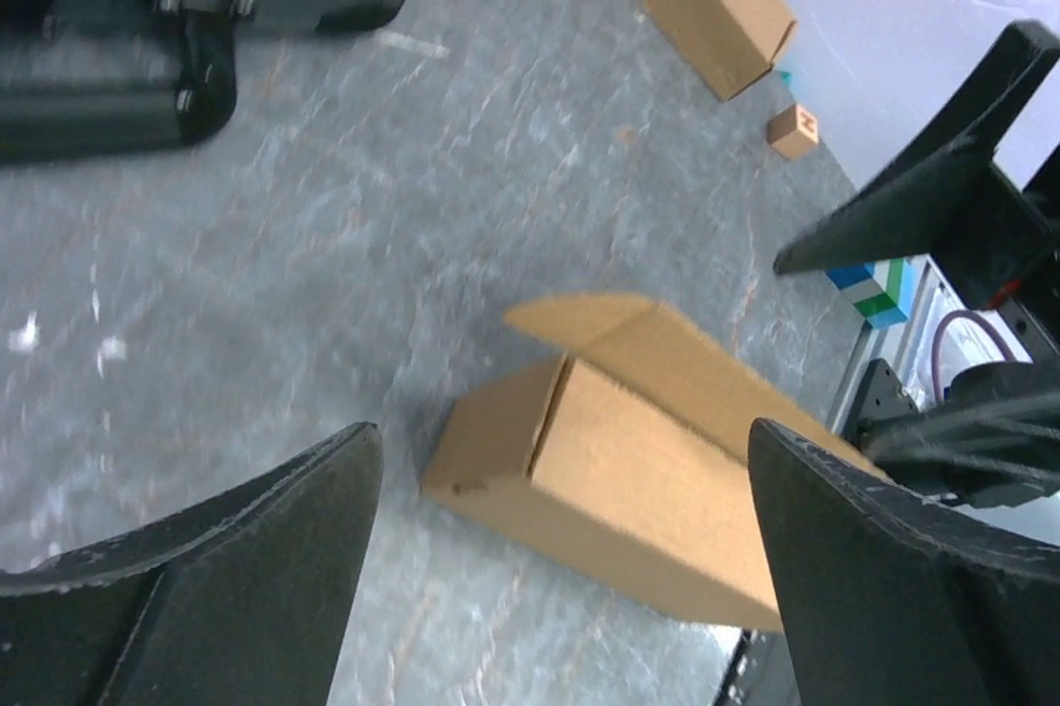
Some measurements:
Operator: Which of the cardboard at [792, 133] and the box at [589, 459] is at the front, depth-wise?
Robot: The box.
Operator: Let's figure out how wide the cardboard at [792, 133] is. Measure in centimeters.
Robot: Approximately 4.3 cm.
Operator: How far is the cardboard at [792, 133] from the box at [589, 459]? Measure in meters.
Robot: Approximately 0.433 m.
